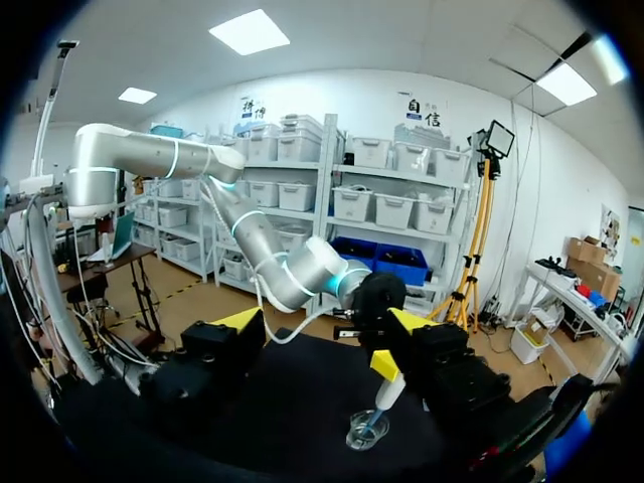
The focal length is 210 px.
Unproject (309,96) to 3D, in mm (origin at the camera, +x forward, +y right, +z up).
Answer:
(2040, -193, 1588)

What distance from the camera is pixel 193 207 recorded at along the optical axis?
2661 mm

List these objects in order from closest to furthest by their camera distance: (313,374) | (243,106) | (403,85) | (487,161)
(313,374) → (487,161) → (403,85) → (243,106)

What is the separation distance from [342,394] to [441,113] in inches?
94.78

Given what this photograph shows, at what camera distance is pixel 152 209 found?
2.408 meters

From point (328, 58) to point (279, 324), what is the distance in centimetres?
270.3

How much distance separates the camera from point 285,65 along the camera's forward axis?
185.6cm

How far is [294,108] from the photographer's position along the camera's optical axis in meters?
2.110

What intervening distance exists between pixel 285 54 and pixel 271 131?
99.5 centimetres

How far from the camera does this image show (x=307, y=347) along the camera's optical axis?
54.6 cm

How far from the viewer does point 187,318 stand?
4.967 feet

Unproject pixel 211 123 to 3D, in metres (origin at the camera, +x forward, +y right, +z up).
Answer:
(2.421, -1.649, 1.616)

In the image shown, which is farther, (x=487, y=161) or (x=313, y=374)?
(x=487, y=161)

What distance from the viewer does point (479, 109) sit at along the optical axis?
1556 mm

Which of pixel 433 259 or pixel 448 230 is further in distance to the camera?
pixel 433 259

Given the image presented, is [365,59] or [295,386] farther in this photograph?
[365,59]

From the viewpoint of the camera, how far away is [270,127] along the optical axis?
1687 mm

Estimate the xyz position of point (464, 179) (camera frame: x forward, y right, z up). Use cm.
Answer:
(134.4, 106.1, 43.0)

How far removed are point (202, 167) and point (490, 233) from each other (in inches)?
97.08

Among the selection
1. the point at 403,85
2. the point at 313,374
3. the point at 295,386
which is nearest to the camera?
the point at 295,386

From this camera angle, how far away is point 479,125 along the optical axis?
160.3 cm

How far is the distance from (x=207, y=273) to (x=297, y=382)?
228.7 cm

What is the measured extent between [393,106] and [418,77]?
0.499 meters
